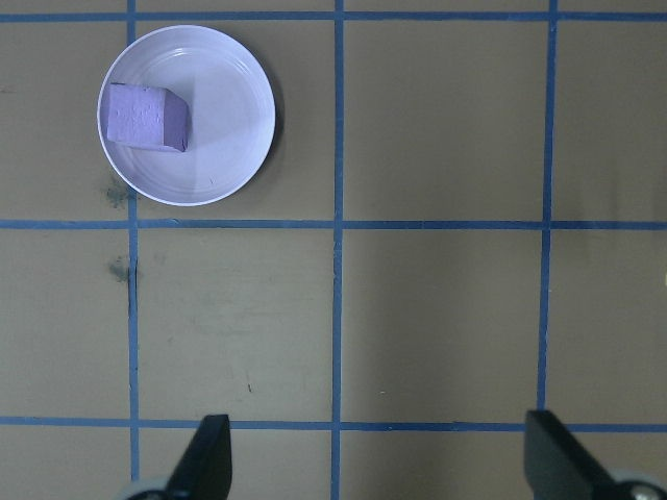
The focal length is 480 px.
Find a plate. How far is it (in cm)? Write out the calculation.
Location: (200, 63)
Edges: (186, 25), (186, 205)
Span in the image = 205 − 25 = 180 px
Real span ≈ 19.9 cm
Distance from the camera = focal length × real span / span in the image = 480 × 19.9 / 180 = 53.1 cm
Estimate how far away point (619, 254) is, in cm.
55.4
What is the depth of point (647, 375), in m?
0.56
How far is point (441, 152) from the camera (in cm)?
55.4
